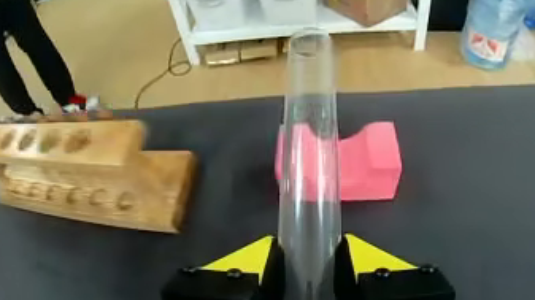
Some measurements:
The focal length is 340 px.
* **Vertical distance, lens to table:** 21.6 cm
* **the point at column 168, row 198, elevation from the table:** 1.6 cm
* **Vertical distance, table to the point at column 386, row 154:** 4.1 cm
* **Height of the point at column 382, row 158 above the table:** 4.1 cm
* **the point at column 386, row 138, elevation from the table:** 4.1 cm
